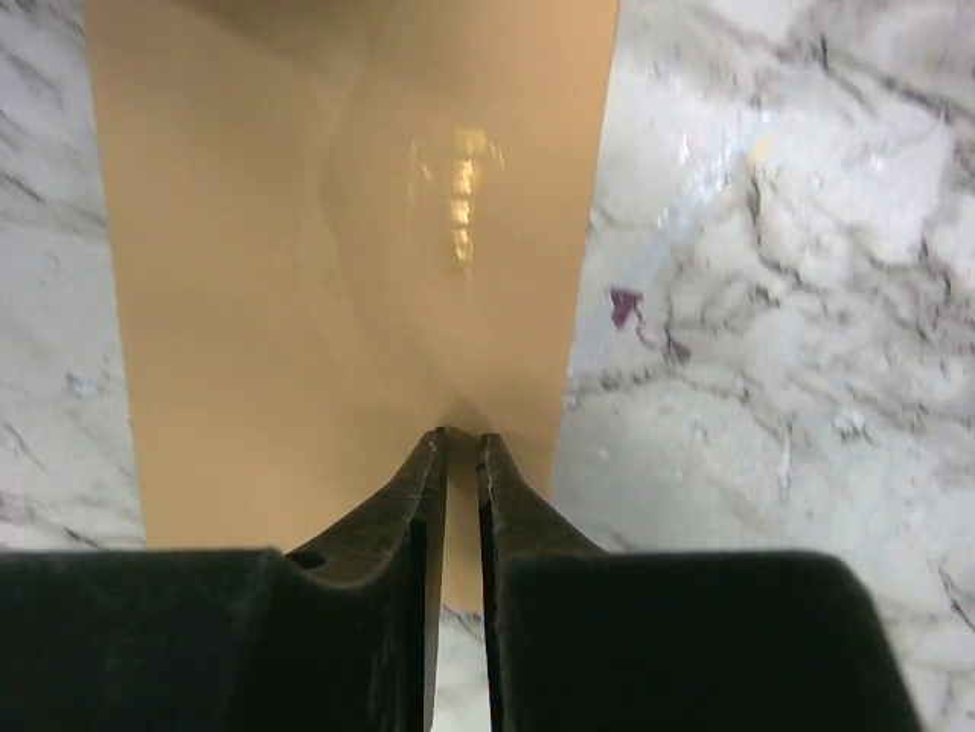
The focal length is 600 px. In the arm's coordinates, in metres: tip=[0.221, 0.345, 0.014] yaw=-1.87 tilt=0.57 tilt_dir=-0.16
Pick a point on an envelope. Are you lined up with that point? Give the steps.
Envelope: pixel (351, 182)
Going straight down, the gripper lands at: (470, 443)
Offset right in the picture ≈ -0.024 m
Offset up in the picture ≈ 0.065 m
Picture right, in the arm's axes = (cos(yaw), sin(yaw)) = (cos(-1.87), sin(-1.87)) = (-0.295, -0.956)
Picture up, in the arm's axes = (-sin(yaw), cos(yaw)) = (0.956, -0.295)
Move = offset right * picture right + offset up * picture up = -0.024 * (-0.295, -0.956) + 0.065 * (0.956, -0.295) = (0.069, 0.004) m
New position = tip + move = (0.221, 0.345) + (0.069, 0.004) = (0.290, 0.349) m
Distance to move = sqrt(0.069^2 + 0.004^2) = 0.069 m
Lined up (within 0.02 m)? 0.069 >= 0.02, so no
